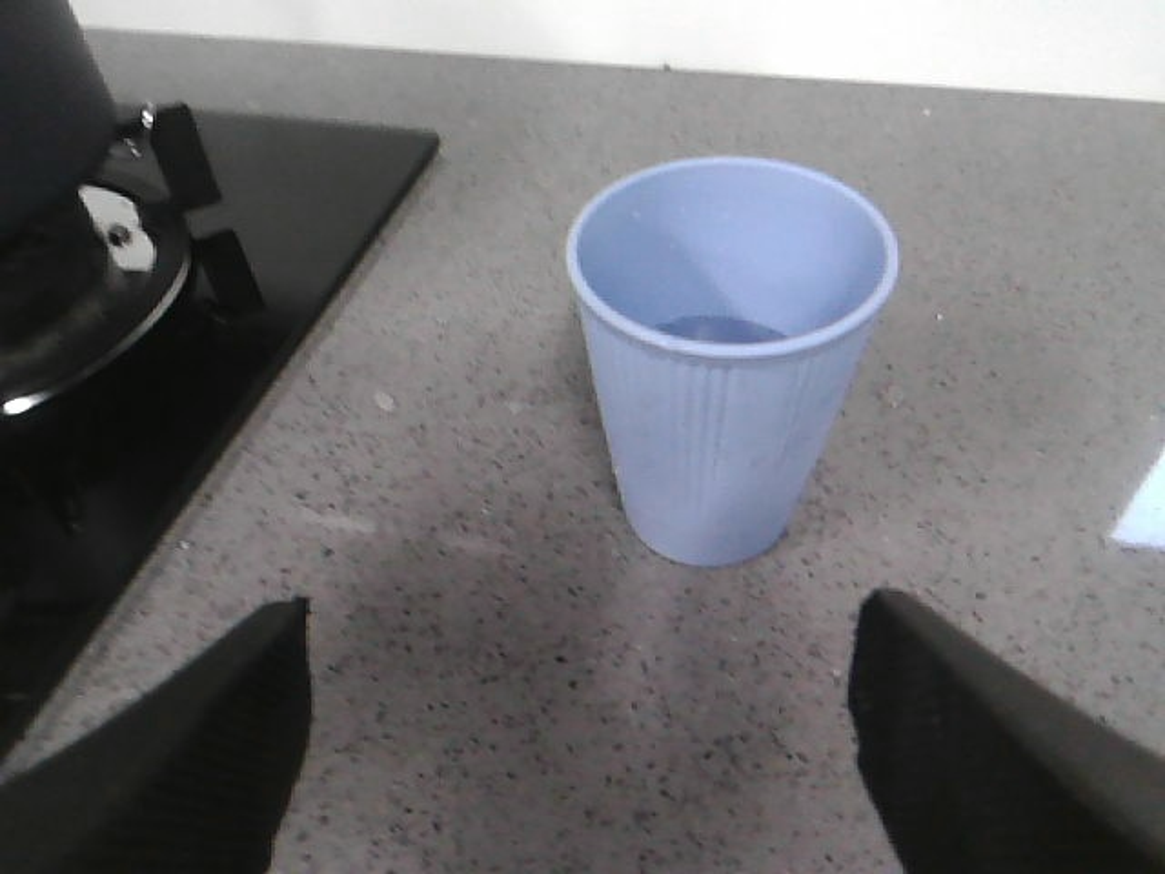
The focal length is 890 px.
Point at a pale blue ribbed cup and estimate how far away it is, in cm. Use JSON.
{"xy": [730, 383], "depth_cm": 20.8}
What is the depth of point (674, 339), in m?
0.202
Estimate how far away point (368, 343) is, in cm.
36.7
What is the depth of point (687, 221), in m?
0.261
